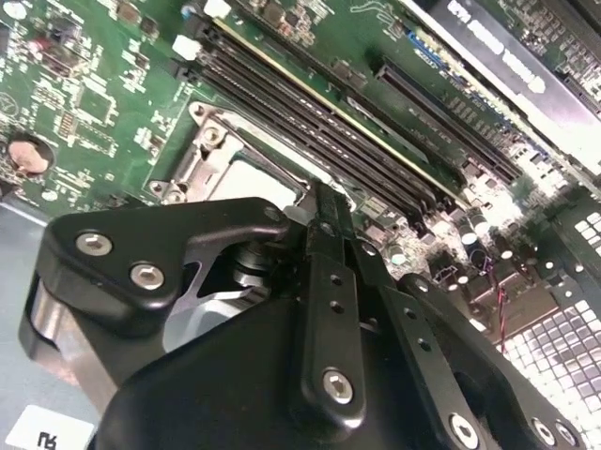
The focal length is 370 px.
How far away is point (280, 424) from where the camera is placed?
6.0cm

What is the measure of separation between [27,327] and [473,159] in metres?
0.192

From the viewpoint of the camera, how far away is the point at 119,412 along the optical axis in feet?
0.172

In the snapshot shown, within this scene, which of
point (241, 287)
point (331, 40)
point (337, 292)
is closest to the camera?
point (337, 292)

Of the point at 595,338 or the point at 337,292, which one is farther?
the point at 595,338

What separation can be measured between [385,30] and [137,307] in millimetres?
151

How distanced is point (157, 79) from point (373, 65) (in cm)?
10.3

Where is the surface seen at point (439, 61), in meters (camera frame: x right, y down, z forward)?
(0.063, -0.072, 0.164)

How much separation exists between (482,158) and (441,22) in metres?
0.102

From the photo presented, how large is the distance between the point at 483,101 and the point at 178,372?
17.6cm

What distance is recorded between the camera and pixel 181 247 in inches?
3.23

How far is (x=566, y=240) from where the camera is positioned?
197mm

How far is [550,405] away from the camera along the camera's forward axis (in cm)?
8.5

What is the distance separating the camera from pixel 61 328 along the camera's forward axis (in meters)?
0.071

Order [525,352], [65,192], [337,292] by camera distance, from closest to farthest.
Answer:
[337,292]
[525,352]
[65,192]

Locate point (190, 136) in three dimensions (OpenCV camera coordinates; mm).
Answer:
(-58, -46, 196)

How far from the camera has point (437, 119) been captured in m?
0.170

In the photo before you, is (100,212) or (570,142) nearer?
(100,212)

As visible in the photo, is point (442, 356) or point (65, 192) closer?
point (442, 356)

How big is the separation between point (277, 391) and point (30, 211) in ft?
0.775

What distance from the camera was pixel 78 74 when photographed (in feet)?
0.591

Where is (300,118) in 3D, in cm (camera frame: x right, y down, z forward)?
(0.1, -5.1, 18.1)

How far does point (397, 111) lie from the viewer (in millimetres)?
179
